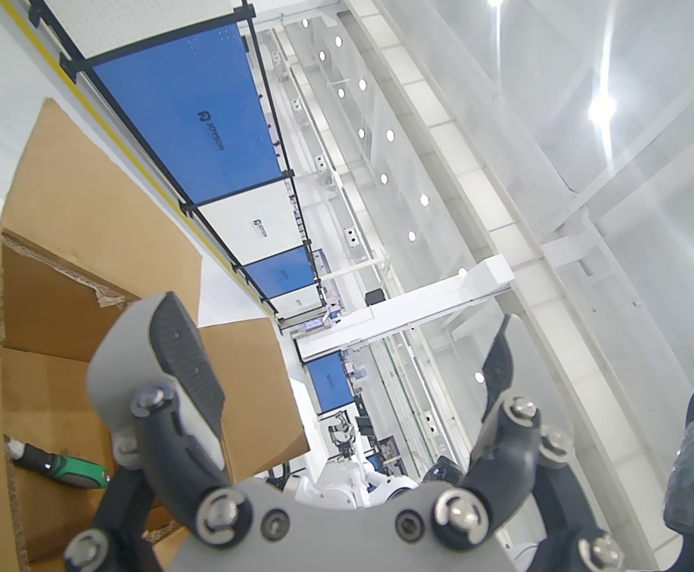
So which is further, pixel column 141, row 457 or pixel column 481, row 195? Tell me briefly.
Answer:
Pixel column 481, row 195.
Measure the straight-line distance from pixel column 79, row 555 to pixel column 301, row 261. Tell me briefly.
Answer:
Close to 4.52 meters.
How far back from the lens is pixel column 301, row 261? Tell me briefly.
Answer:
I'd say 4.53 meters.
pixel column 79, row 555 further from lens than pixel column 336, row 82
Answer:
no
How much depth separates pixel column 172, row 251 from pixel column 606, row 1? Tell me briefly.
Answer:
Just about 2.70 meters.
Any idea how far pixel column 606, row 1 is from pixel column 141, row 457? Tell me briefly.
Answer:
Somewhere around 5.15 meters.
